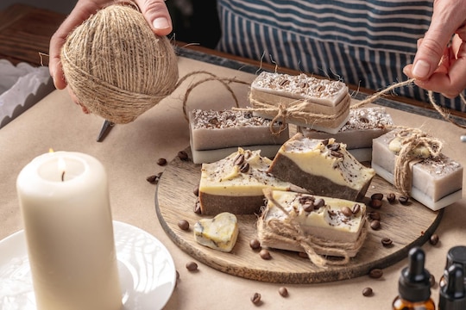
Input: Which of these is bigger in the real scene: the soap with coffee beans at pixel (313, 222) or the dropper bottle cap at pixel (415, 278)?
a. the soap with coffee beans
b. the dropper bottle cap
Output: a. the soap with coffee beans
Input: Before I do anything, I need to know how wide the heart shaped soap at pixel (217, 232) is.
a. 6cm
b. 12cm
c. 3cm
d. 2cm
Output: c. 3cm
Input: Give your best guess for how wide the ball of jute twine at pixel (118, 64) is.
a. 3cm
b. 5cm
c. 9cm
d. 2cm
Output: c. 9cm
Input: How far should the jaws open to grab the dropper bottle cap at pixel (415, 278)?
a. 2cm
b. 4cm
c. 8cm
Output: a. 2cm
